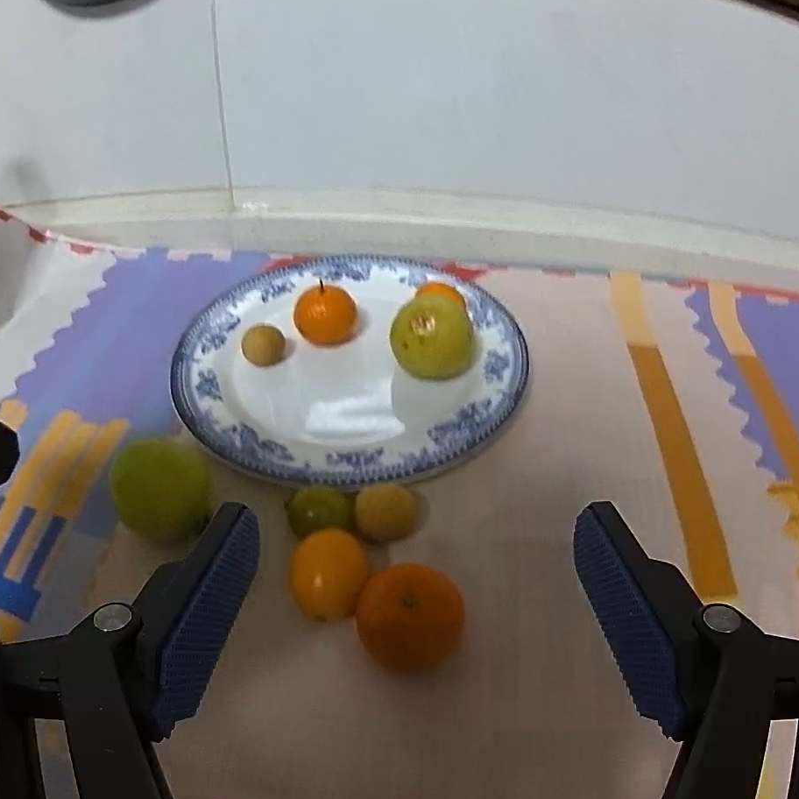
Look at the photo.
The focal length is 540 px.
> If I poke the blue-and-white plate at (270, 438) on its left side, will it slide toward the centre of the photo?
yes
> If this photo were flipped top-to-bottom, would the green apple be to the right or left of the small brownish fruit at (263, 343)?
right
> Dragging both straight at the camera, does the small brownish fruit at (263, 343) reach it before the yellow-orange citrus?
no
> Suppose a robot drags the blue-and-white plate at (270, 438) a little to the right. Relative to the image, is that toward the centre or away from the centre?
toward the centre
